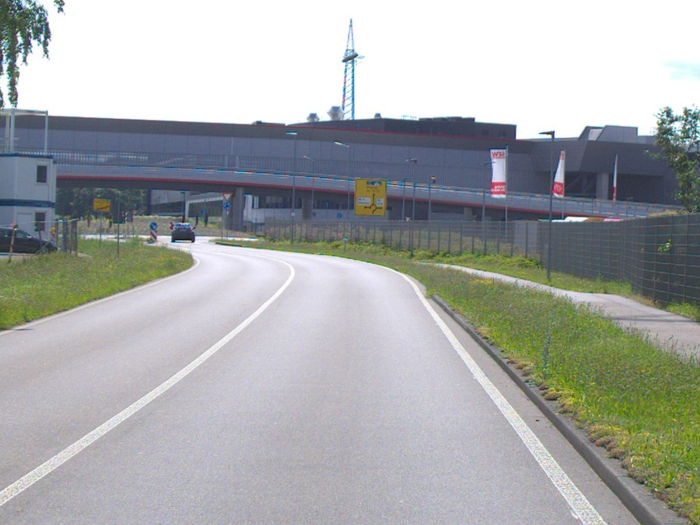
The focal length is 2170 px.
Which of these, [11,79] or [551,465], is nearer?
[551,465]

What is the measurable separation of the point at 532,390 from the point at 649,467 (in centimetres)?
765

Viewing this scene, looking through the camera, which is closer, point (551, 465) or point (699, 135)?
point (551, 465)

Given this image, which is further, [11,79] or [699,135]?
[699,135]

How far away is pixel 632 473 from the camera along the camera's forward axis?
12.7 meters

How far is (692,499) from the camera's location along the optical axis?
36.4ft

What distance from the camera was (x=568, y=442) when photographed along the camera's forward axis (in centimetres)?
1538

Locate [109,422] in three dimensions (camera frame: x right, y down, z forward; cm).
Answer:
(-189, 124, 1702)

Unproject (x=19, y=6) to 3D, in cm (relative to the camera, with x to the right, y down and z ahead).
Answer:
(-599, -461, 3931)

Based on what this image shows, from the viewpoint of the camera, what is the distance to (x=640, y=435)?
14.2 m

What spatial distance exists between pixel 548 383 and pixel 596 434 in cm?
475

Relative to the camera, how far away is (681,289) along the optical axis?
1837 inches

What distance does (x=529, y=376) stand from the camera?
2217 centimetres

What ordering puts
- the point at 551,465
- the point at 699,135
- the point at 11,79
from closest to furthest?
the point at 551,465 < the point at 11,79 < the point at 699,135

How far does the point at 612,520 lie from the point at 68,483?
3517mm

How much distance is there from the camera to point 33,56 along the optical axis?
42.0 m

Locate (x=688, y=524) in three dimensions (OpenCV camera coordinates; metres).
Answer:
(1.63, 1.25, 10.48)

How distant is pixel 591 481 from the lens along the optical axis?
42.9ft

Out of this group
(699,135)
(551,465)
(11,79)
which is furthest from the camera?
(699,135)

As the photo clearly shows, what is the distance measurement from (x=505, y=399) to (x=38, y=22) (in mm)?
22344

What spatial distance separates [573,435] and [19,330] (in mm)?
16621

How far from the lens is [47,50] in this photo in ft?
138

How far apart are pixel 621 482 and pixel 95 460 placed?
140 inches
